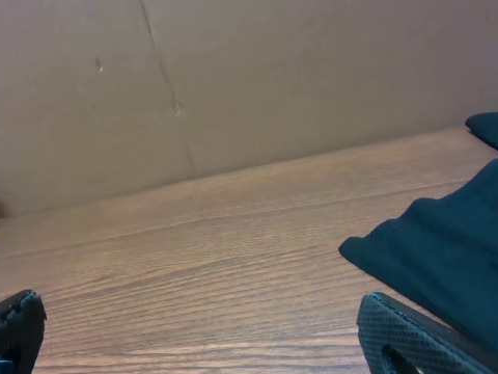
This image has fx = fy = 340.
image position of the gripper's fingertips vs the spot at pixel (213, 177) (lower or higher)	lower
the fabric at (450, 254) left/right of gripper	right
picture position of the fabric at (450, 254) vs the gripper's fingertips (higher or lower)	higher
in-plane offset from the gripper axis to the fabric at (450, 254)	24.1 cm right; 12.2 cm down
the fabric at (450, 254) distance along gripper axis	19.6 cm
